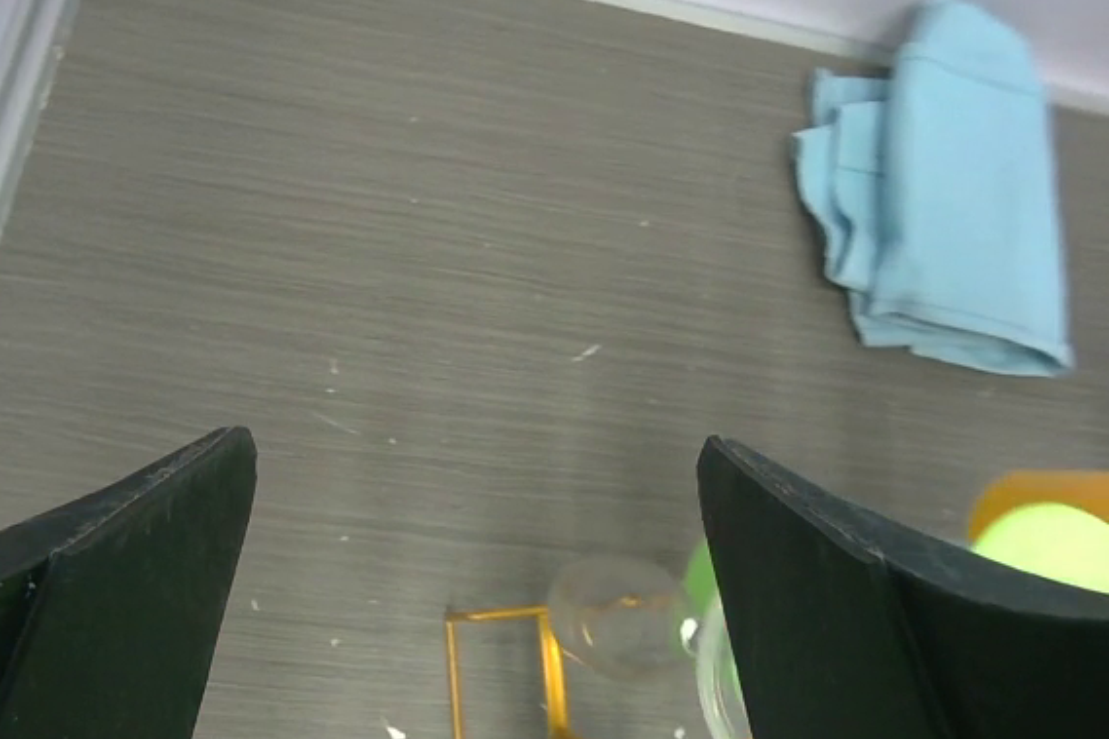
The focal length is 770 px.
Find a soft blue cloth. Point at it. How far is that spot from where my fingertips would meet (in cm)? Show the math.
Where the fingertips would meet: pixel (474, 449), depth ≈ 14.9 cm
Soft blue cloth: pixel (924, 164), depth ≈ 61.1 cm
Ahead = object depth − fingertip depth = 61.1 − 14.9 = 46.2 cm
Right of the fingertips ≈ 35.8 cm
Down from the fingertips ≈ -17.7 cm
Total distance = √(ahead² + right² + down²) = √(46.2² + 35.8² + (-17.7)²) = 61.1 cm
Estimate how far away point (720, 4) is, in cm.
70.6
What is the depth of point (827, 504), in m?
0.106
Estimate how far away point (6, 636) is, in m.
0.072
